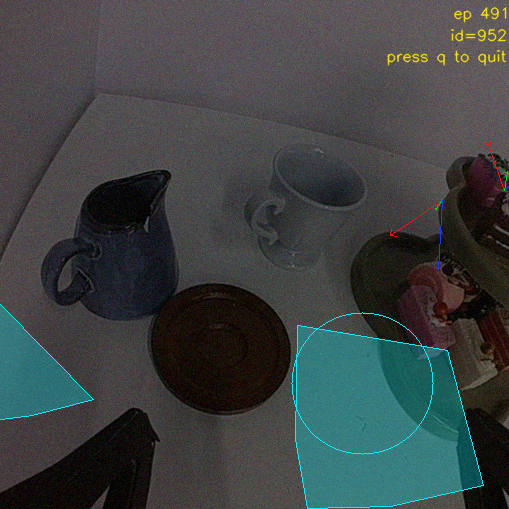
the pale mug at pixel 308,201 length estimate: 4.6 in.
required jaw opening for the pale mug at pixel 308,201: 2.9 in.
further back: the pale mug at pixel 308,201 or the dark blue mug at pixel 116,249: The pale mug.
